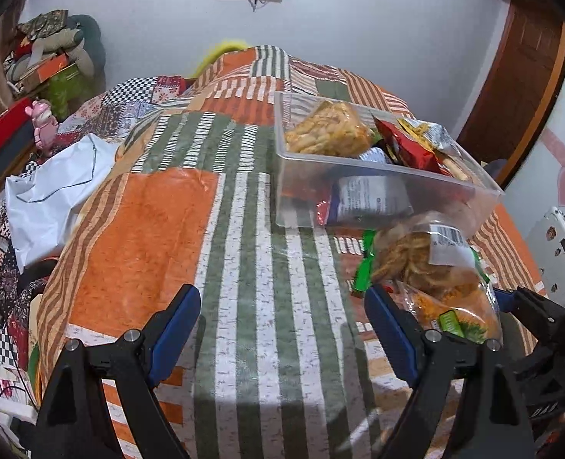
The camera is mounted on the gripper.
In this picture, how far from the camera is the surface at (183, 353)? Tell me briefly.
Estimated at 120 mm.
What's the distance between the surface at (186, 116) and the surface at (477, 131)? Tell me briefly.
Close to 2347 mm.
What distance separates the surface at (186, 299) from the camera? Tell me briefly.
The depth is 95 mm.
